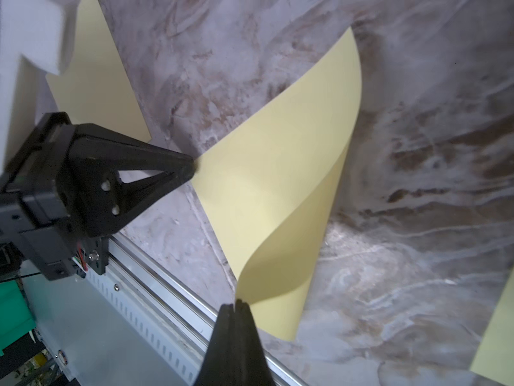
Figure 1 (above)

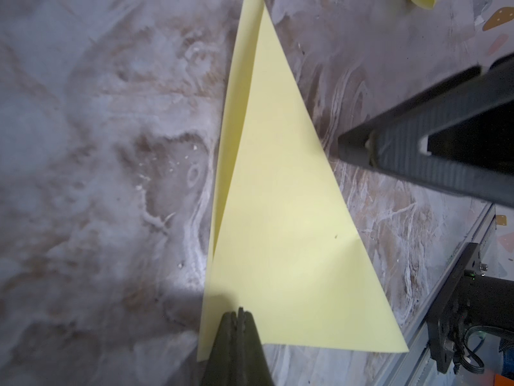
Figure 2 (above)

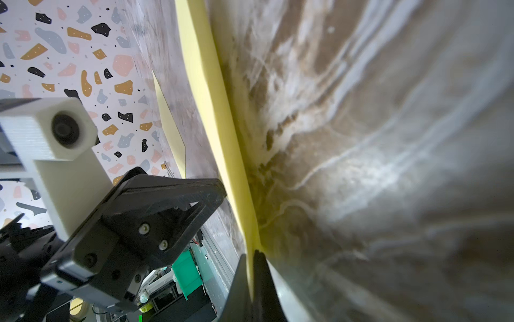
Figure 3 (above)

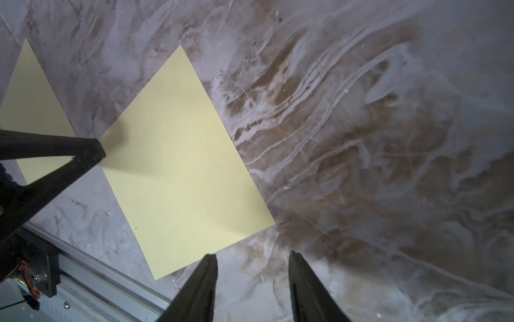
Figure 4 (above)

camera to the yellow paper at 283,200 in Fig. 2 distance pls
0.11 m
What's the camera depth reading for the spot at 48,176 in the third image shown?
0.11 m
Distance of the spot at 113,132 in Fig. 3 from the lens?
0.58 m
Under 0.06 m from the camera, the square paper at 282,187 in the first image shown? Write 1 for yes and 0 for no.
0
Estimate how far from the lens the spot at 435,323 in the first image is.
0.13 m
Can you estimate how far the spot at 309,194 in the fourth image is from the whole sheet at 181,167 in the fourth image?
0.11 m
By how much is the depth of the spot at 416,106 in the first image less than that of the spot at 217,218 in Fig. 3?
0.09 m
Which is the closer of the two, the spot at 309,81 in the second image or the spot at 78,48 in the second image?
the spot at 78,48 in the second image
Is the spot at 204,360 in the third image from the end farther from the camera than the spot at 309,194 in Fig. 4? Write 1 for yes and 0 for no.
0
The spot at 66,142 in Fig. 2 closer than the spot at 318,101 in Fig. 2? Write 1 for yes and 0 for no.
1
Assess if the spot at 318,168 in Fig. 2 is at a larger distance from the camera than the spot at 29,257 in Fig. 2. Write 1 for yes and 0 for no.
1
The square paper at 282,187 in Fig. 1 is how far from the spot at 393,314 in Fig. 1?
0.10 m
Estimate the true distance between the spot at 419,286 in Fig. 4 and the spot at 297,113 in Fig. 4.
0.12 m
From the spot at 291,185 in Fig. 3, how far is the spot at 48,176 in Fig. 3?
0.14 m
